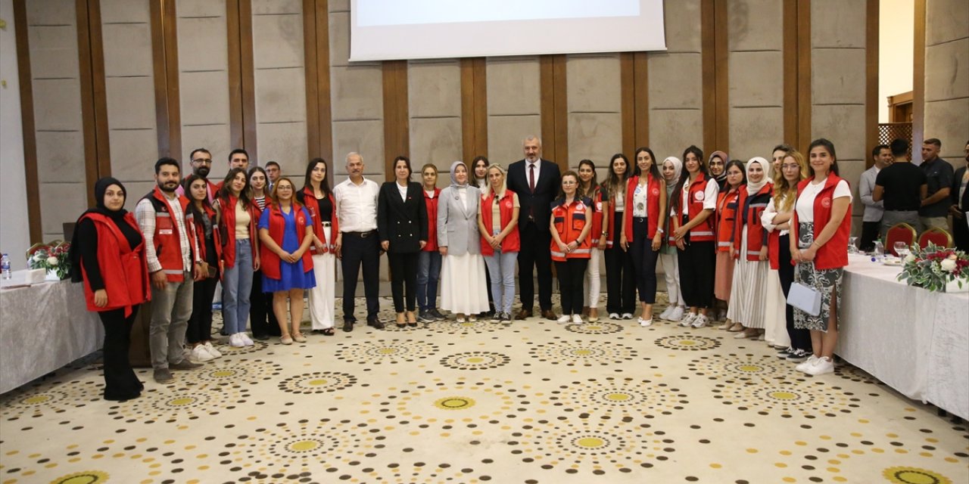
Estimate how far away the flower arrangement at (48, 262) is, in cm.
446.9
